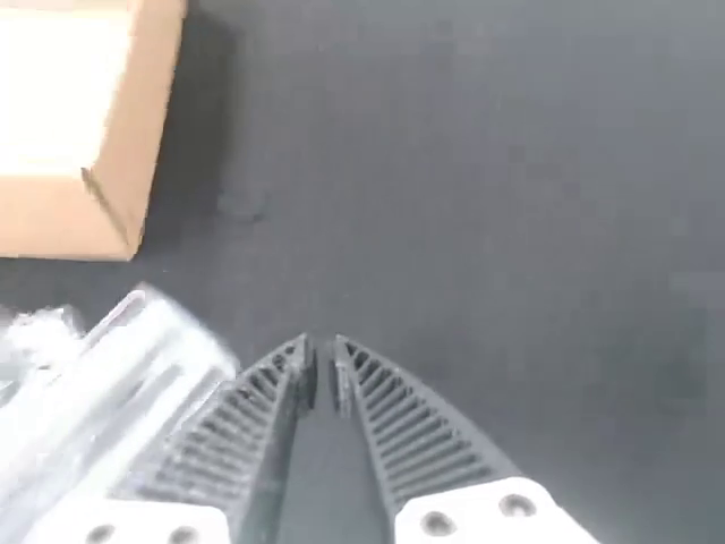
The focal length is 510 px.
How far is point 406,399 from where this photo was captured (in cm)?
10.2

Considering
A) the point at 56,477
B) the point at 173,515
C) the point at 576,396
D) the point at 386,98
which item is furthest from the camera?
the point at 386,98

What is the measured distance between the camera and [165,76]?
215 millimetres

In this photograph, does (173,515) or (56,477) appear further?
(56,477)

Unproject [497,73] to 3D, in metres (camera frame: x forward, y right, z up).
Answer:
(0.253, 0.070, 0.095)

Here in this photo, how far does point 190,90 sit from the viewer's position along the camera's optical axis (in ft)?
0.759

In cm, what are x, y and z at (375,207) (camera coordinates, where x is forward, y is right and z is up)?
(21.2, 0.8, 2.4)

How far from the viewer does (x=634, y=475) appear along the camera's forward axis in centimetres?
17.4

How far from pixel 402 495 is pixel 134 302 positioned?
13.4cm

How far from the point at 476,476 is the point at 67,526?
0.062 m

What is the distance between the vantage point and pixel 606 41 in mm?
271

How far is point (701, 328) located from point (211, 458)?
0.196 metres

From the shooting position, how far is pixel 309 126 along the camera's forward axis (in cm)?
22.8

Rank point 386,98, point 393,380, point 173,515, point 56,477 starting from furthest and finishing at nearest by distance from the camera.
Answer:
point 386,98, point 56,477, point 393,380, point 173,515

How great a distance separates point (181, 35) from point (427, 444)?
230mm

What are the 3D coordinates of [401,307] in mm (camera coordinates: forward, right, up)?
(193, 17, -16)

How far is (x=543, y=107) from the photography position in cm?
24.5

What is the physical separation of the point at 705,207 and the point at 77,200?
248 mm

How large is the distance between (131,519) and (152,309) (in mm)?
114

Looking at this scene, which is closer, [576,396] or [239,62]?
[576,396]

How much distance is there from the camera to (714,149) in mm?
243

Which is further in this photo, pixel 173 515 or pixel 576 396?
pixel 576 396

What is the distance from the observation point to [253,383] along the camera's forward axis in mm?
109
